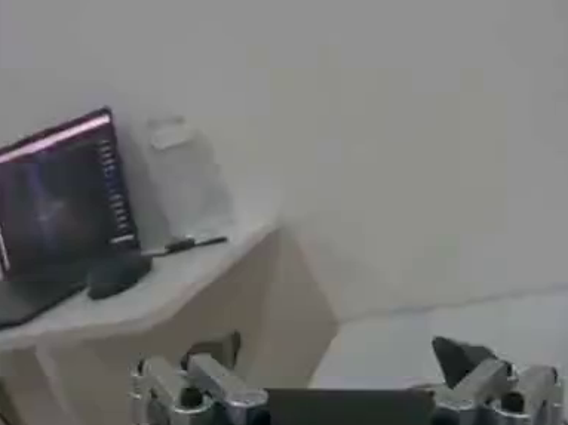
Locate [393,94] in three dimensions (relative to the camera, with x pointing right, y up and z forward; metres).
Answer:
(0.163, 0.174, 0.715)

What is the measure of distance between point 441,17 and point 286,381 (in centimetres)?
67.8

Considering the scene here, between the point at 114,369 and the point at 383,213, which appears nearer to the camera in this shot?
the point at 383,213

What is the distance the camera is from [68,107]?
948mm

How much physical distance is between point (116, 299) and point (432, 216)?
464 millimetres

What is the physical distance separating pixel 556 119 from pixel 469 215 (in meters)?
0.178

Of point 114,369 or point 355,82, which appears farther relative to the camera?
point 114,369

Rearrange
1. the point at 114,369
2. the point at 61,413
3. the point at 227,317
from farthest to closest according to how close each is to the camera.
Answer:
the point at 61,413
the point at 114,369
the point at 227,317

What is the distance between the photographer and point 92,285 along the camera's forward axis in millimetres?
662

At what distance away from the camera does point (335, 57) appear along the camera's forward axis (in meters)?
0.734

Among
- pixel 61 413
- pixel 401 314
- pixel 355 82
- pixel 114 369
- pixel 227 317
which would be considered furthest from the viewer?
pixel 61 413

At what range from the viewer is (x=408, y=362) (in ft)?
2.136

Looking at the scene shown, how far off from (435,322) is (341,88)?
15.10 inches

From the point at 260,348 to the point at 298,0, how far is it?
612 millimetres

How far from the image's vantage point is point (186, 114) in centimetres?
85.7

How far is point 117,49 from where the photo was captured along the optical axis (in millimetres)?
875

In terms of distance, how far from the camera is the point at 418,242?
0.759 metres

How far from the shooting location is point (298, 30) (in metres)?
0.745

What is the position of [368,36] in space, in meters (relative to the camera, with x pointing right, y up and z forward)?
(0.124, 0.256, 0.707)

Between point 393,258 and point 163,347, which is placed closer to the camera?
point 393,258

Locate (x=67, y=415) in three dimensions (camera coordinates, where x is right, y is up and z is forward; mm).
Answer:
(-517, -488, 1191)

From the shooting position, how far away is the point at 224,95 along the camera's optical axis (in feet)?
2.693

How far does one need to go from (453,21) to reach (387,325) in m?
0.463
